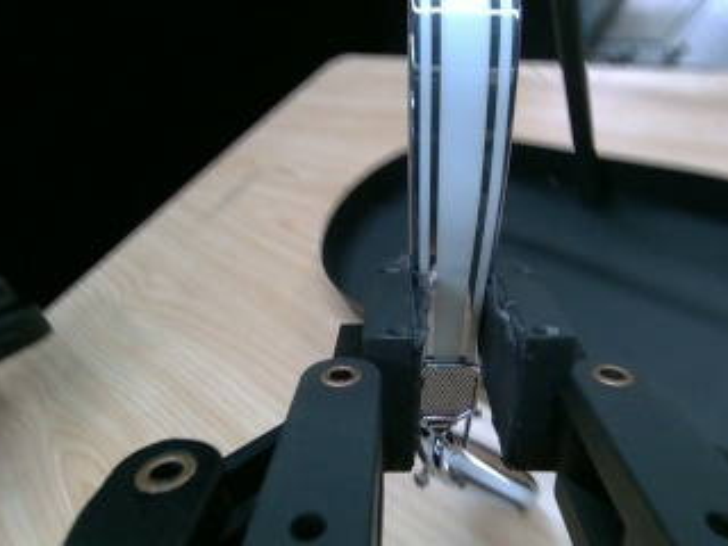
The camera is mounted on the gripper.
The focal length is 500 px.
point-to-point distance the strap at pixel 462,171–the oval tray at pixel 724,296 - 223 millimetres
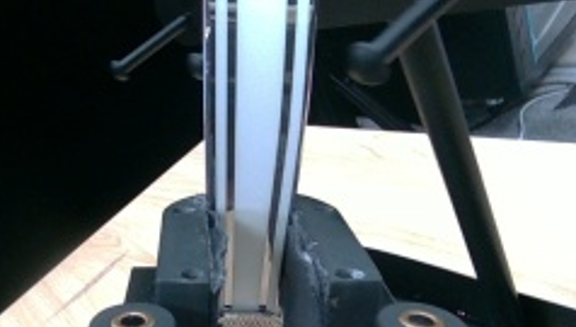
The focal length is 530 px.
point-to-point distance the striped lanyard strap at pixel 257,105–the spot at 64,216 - 1134 millimetres
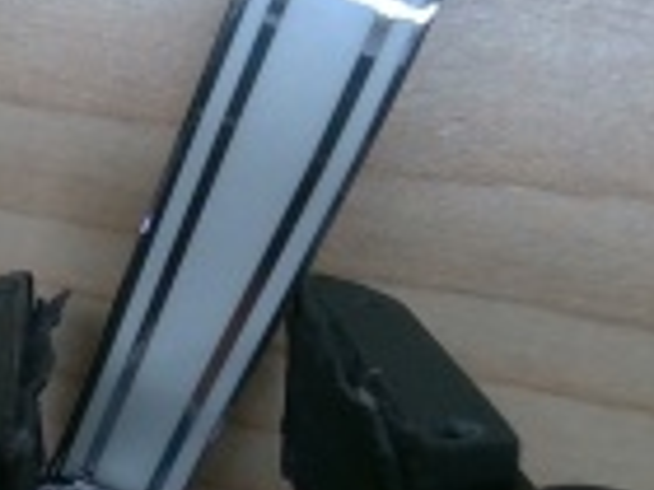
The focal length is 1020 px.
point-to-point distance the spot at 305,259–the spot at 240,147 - 12 millimetres
